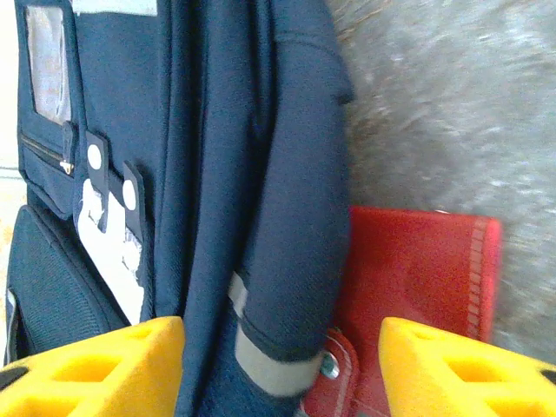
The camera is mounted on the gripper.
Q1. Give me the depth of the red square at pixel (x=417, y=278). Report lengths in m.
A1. ~0.106 m.

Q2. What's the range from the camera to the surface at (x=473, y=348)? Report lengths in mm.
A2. ~72 mm.

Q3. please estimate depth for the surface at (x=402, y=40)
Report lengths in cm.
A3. ~12.5 cm.

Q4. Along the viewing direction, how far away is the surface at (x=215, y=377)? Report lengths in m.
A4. ~0.127 m.

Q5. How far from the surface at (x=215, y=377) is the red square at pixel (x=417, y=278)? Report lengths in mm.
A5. ~82 mm.

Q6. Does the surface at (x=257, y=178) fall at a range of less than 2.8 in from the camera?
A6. Nope.

